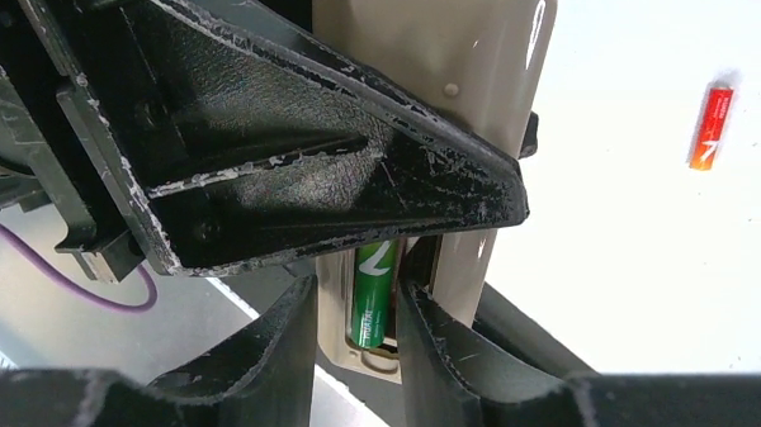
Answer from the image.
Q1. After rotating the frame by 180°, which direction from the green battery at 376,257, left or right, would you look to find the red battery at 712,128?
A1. left

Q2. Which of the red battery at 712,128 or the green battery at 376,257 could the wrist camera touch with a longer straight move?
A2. the red battery

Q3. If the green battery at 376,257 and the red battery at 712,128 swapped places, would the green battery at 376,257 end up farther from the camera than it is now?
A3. yes

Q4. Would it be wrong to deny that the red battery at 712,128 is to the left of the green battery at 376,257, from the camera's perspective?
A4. no

